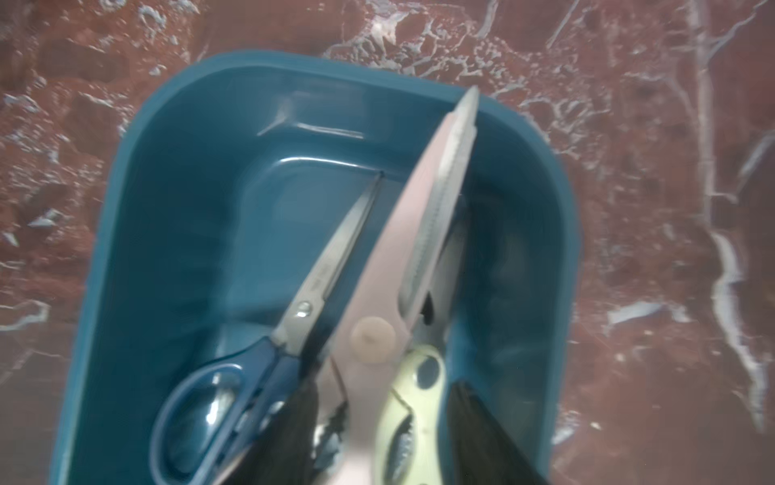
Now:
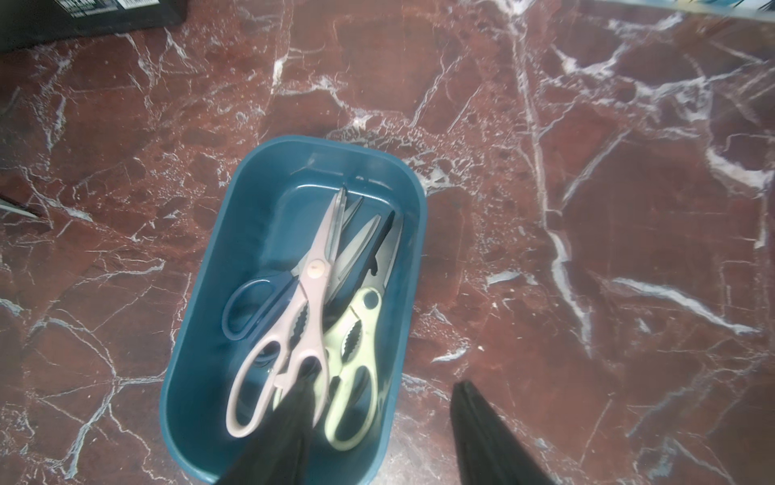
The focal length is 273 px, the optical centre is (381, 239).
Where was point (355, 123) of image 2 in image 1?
[375, 29]
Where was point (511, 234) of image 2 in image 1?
[651, 238]
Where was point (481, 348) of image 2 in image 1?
[596, 426]
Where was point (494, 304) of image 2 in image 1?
[619, 357]
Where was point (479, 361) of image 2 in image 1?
[592, 446]
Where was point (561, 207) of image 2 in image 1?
[736, 189]
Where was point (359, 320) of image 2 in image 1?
[409, 412]
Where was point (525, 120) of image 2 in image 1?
[687, 24]
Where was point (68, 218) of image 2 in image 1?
out of view
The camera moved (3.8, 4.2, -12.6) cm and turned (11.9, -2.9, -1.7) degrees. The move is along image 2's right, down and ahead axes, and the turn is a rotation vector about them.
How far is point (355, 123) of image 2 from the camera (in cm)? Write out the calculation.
In image 1: (375, 29)
Lens distortion: small, but non-square pixels can throw off triangulation
Depth ≈ 31.0 cm
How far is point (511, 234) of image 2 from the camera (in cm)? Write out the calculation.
In image 1: (651, 238)
Lens distortion: small
With the camera's turn undone = (651, 238) rotated by (-11.9, 2.9, 1.7) degrees = (686, 306)
Parallax in x = 686 - 511 = 175 px
Pixels from centre = 686 - 381 = 305 px
Depth = (focal length · move right - pixels from centre · move ahead) / parallax = (273 · 3.8 - 305 · (-12.6)) / 175 = (1037.4 - (-3843)) / 175 = 4880.4 / 175 = 27.9 cm
